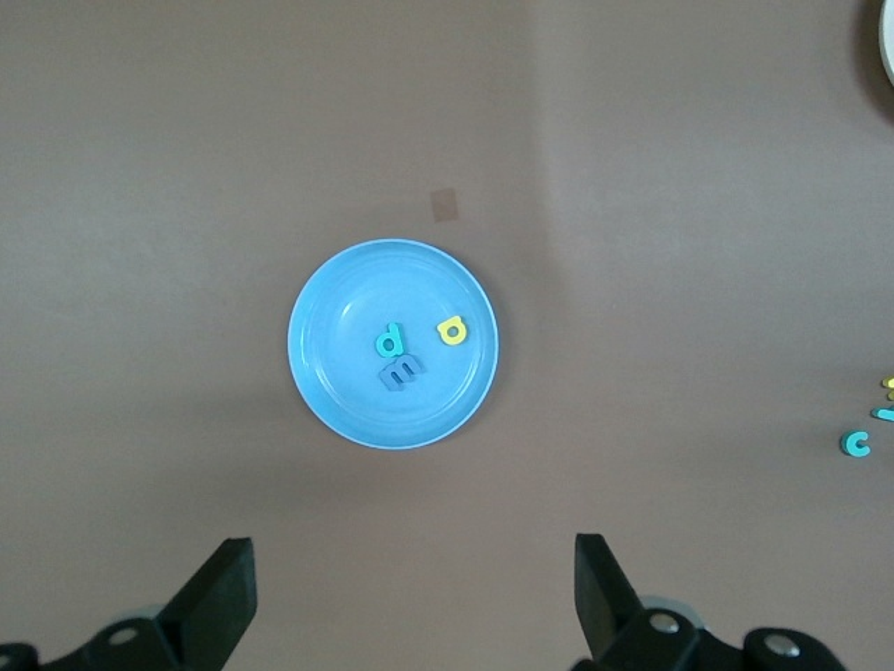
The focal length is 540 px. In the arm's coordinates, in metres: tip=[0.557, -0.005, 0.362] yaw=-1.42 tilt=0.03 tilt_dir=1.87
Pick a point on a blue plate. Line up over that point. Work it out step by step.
Blue plate: pixel (393, 325)
Going straight down, the gripper lands at: (454, 370)
Offset right in the image ≈ -0.058 m
Offset up in the image ≈ 0.045 m
Image right, in the arm's axes = (cos(yaw), sin(yaw)) = (cos(-1.42), sin(-1.42)) = (0.150, -0.989)
Image up, in the arm's axes = (-sin(yaw), cos(yaw)) = (0.989, 0.150)
Move = offset right × image right + offset up × image up = -0.058 × (0.150, -0.989) + 0.045 × (0.989, 0.150) = (0.036, 0.064) m
New position = tip + move = (0.557, -0.005) + (0.036, 0.064) = (0.593, 0.059) m
Length of the move = √(0.036² + 0.064²) = 0.073 m
Lined up already (within 0.02 m)? 0.073 ≥ 0.02, so no
